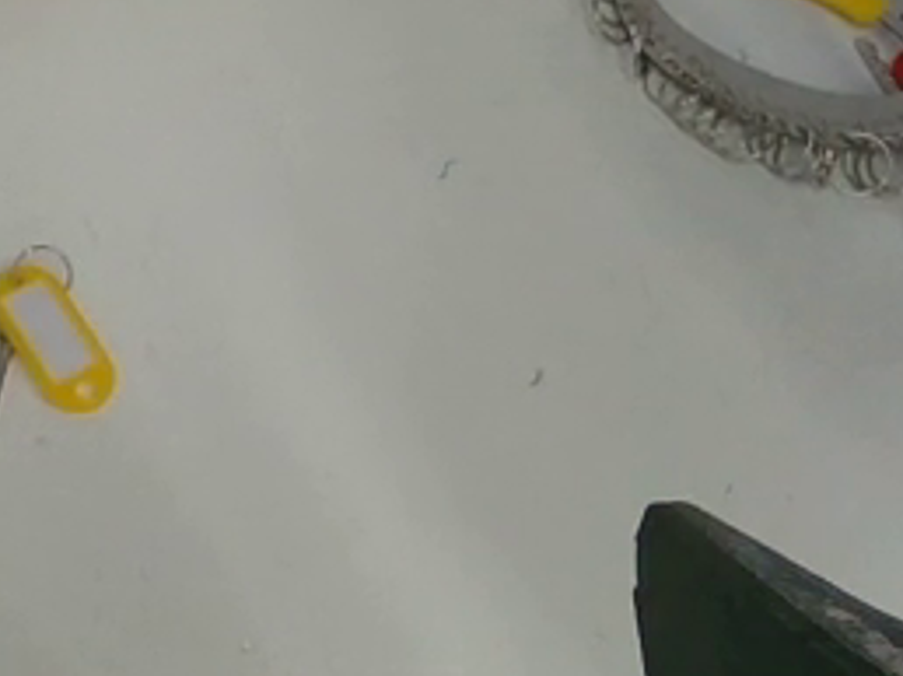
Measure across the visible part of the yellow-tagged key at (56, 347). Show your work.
Physical size ≈ 4.7 cm
Opposite edges: (9, 272), (95, 408)
Size in pixels = √((95 − 9)² + (408 − 272)²) = 161 px
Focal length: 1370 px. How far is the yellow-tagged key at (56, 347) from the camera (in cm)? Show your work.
Distance = focal length × physical size / size in pixels = 1370 × 4.7 / 161 = 40.0 cm
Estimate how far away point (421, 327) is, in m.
0.425
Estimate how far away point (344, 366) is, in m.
0.413
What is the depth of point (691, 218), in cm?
46.7
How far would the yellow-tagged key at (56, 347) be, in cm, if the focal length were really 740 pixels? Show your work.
Distance = focal length × physical size / size in pixels = 740 × 4.7 / 161 = 21.6 cm
